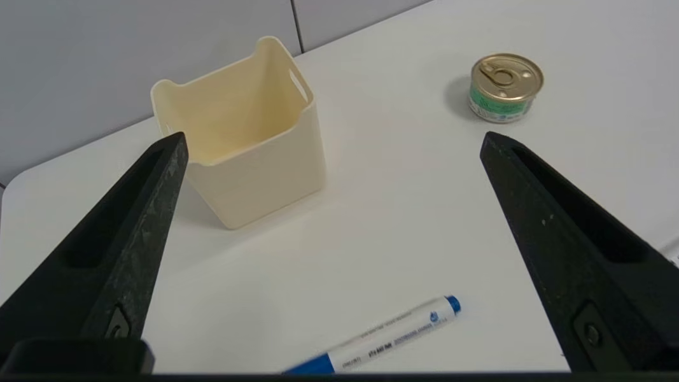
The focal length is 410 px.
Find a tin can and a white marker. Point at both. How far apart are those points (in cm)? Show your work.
Tin can: pixel (505, 75), depth ≈ 40.6 cm
White marker: pixel (423, 319), depth ≈ 31.0 cm
Gap in the image plane ≈ 23.2 cm
Depth gap = 40.6 - 31.0 = 9.6 cm
Total distance = √(gap in the image plane² + depth gap²) = √(23.2² + 9.6²) = 25.1 cm
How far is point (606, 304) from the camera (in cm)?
7.3
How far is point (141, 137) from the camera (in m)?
0.494
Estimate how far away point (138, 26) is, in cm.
41.6
